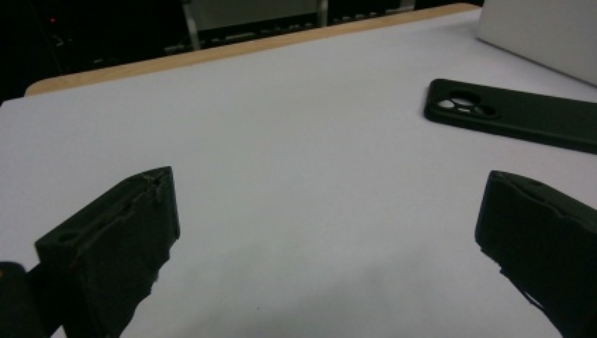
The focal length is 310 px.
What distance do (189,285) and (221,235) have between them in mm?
36

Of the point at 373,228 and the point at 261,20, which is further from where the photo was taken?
the point at 261,20

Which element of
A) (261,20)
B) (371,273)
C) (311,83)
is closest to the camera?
(371,273)

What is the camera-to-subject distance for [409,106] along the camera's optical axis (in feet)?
1.01

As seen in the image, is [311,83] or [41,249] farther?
[311,83]

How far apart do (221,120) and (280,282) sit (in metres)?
0.18

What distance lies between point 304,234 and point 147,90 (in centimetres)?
25.9

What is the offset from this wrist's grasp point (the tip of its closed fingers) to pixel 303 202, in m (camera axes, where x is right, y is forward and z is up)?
(-0.006, 0.103, -0.016)

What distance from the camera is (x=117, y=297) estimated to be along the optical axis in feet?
0.21

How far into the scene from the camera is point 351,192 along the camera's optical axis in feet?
0.73

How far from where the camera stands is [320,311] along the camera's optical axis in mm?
160

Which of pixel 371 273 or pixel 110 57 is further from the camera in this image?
pixel 110 57

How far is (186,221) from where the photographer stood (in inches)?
8.06

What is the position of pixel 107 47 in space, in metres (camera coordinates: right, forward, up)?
(-1.038, 1.649, 0.666)

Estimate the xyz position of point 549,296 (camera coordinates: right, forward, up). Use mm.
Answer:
(57, 69, -29)

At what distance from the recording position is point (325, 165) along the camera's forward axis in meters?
0.24

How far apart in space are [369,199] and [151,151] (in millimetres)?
184

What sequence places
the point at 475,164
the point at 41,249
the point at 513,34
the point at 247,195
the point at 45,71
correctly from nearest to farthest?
the point at 41,249
the point at 247,195
the point at 475,164
the point at 513,34
the point at 45,71

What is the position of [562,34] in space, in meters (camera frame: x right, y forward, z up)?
(0.296, 0.341, 0.152)

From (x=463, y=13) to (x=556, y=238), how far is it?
0.59 metres

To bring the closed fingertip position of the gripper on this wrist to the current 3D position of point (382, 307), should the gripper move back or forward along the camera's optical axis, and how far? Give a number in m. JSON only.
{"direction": "forward", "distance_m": 0.048}

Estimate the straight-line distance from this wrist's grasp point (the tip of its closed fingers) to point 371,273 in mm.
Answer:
87

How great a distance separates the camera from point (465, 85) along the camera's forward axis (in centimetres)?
31.8

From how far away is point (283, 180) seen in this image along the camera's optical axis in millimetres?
232

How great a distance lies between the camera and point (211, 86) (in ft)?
1.13

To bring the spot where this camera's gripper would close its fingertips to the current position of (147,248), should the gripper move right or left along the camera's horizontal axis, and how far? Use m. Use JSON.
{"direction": "left", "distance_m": 0.046}

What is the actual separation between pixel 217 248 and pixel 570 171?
270 mm
